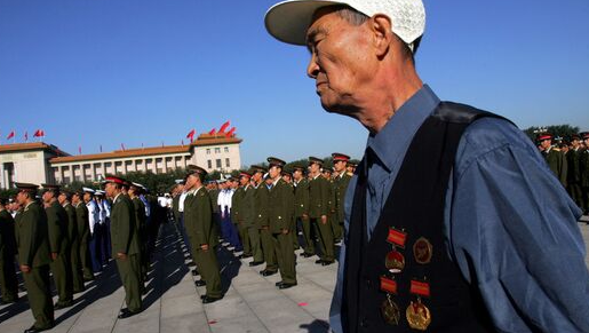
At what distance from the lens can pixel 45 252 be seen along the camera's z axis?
24.7 feet

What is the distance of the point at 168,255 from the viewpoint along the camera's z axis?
15708 mm

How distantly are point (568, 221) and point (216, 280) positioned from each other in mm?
7725

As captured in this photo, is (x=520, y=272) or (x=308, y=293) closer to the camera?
(x=520, y=272)

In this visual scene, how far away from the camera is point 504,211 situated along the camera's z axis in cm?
87

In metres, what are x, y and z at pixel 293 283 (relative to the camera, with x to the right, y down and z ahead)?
(-0.02, 2.26, 8.37)

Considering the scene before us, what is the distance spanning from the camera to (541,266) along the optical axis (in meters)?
0.82

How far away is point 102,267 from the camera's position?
13.5m

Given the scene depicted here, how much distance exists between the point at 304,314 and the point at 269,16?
222 inches

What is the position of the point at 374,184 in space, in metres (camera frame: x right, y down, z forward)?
(0.24, 0.05, 1.27)

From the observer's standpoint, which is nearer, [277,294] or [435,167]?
[435,167]

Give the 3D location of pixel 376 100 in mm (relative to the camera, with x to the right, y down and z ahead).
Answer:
(253, -204, 1312)

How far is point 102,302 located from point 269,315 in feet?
13.9

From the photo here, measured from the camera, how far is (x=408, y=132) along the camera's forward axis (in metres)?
1.22

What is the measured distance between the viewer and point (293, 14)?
1.38 metres

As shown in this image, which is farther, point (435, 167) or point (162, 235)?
point (162, 235)

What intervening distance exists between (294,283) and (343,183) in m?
4.03

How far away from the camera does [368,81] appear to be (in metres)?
1.29

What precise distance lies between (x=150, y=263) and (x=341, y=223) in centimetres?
637

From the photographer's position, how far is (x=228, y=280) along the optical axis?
9.83m

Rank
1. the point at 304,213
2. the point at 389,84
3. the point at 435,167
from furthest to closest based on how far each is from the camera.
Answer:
the point at 304,213 → the point at 389,84 → the point at 435,167

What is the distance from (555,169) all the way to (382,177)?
14588 mm

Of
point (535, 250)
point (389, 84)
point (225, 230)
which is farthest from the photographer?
point (225, 230)
